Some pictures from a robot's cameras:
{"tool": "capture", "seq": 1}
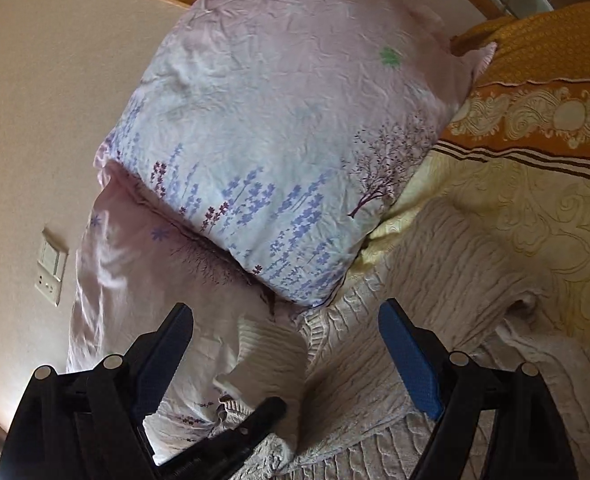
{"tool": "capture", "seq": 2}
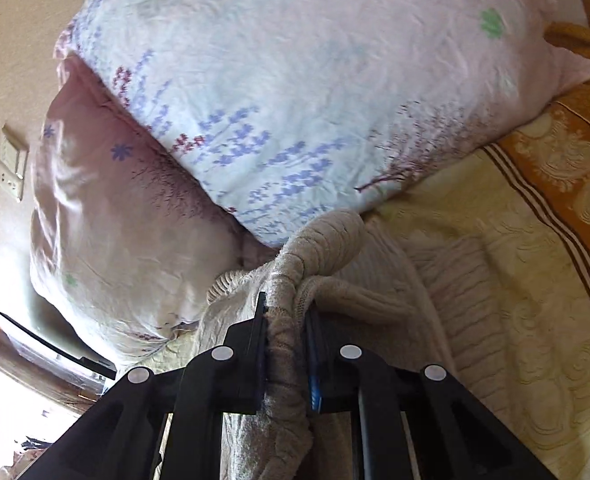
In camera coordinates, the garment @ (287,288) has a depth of 10.8 centimeters.
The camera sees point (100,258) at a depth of 26.9 centimeters.
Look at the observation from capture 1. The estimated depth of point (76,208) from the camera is 38.1 centimeters.
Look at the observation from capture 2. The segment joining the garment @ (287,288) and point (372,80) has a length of 13.2 centimeters.
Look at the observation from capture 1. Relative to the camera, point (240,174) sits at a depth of 27.4 centimeters.
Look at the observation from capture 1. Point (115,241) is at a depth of 31.7 centimeters.
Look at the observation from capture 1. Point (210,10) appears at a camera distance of 22.2 centimeters.
